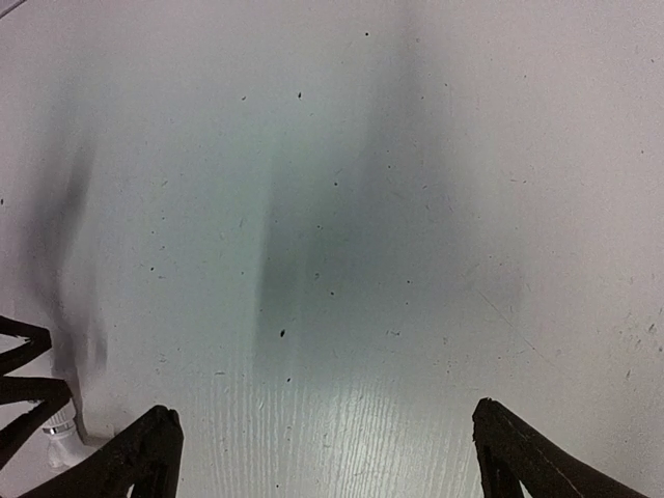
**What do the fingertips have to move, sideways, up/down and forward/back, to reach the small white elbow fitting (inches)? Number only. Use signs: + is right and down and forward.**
[-8.8, +6.6, +2.3]

